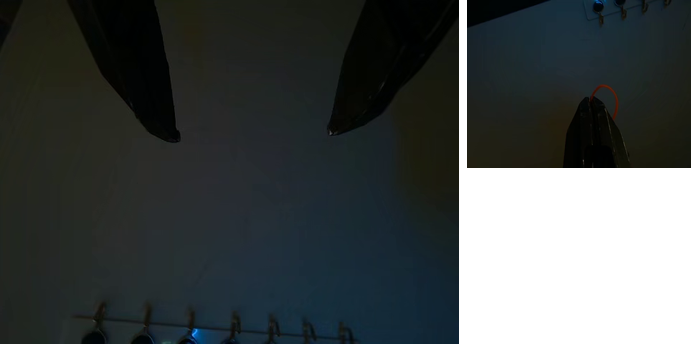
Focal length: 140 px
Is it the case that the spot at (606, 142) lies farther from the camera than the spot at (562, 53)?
no
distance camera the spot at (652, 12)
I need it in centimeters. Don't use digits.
twenty-seven centimetres
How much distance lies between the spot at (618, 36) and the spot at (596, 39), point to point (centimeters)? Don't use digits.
four centimetres
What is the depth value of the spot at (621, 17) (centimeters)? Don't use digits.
twenty-eight centimetres
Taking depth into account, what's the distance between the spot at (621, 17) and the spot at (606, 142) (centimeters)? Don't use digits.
twenty-seven centimetres
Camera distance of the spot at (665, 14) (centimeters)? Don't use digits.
twenty-seven centimetres
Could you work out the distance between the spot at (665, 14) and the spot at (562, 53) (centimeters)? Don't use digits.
twenty-two centimetres
